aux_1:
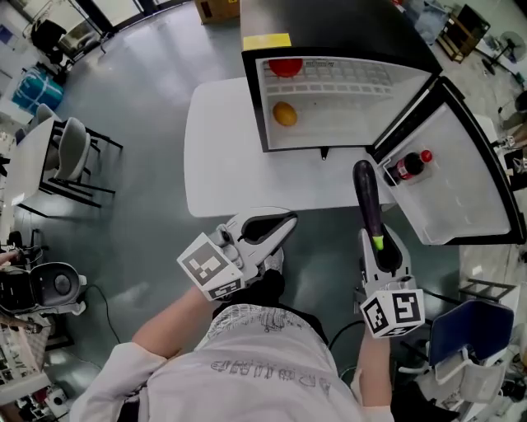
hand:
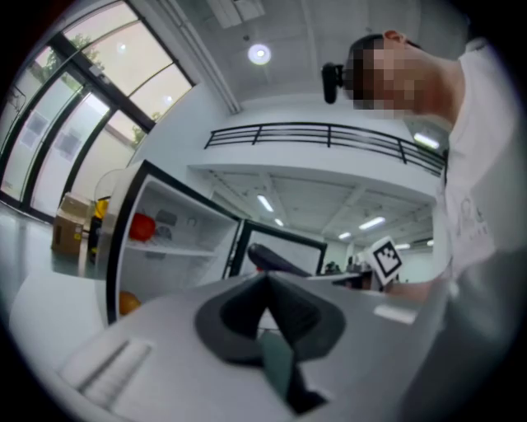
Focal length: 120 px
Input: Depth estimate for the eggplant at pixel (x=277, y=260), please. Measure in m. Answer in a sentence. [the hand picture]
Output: The depth at the eggplant at pixel (x=277, y=260) is 0.23 m.
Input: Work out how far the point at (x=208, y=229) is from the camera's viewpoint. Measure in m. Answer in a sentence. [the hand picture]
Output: Relative to the camera, the point at (x=208, y=229) sits at a depth of 0.54 m.
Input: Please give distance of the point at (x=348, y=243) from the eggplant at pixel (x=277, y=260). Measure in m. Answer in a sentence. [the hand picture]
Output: The distance of the point at (x=348, y=243) from the eggplant at pixel (x=277, y=260) is about 7.20 m.
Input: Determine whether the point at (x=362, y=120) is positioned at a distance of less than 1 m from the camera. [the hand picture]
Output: No
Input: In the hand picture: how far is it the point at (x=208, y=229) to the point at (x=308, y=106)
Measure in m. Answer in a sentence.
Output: The straight-line distance between the point at (x=208, y=229) and the point at (x=308, y=106) is 3.93 m.
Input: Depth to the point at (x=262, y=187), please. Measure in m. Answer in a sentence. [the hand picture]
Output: The range from the camera to the point at (x=262, y=187) is 3.46 m.
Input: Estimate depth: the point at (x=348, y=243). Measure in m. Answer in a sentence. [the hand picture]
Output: The point at (x=348, y=243) has a depth from the camera of 5.69 m.
